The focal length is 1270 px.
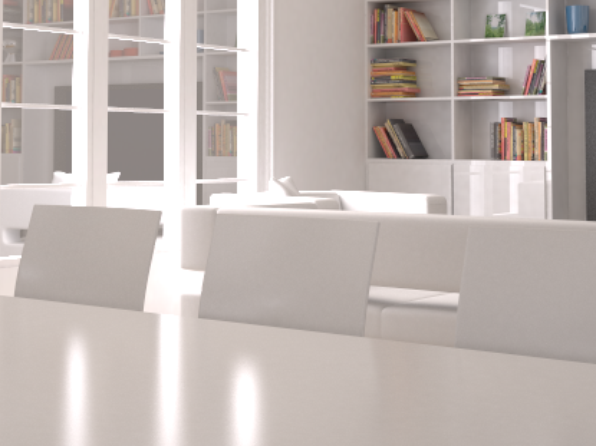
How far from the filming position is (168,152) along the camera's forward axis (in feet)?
24.2

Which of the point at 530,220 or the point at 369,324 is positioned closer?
the point at 530,220

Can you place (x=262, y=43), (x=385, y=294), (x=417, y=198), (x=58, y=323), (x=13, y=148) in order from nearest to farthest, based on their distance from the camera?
(x=58, y=323)
(x=385, y=294)
(x=13, y=148)
(x=417, y=198)
(x=262, y=43)

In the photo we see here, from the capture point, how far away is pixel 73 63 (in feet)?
21.8

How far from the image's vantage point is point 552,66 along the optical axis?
8.45 metres

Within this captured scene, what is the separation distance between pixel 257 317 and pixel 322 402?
1.25 metres

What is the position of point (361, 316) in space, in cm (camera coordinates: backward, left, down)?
(-303, -14, 21)

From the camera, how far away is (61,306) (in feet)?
9.85

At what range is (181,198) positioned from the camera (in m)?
7.41

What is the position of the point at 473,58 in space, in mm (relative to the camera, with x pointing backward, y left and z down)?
(-9009, -1216, -1155)

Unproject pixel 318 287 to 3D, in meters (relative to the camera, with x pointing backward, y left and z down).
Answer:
(-3.13, -0.05, 0.15)

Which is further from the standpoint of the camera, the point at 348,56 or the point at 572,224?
the point at 348,56

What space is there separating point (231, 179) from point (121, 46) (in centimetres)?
130

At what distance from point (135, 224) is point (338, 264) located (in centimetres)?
66

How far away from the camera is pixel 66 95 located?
661 centimetres

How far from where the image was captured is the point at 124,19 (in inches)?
275

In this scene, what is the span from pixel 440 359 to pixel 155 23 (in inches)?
202

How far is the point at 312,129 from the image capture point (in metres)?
8.57

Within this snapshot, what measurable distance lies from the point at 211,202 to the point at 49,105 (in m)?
1.06

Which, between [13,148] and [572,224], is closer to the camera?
[572,224]

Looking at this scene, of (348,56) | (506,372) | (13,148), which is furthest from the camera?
(348,56)

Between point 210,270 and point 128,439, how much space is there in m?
1.61

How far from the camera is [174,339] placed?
2.54m
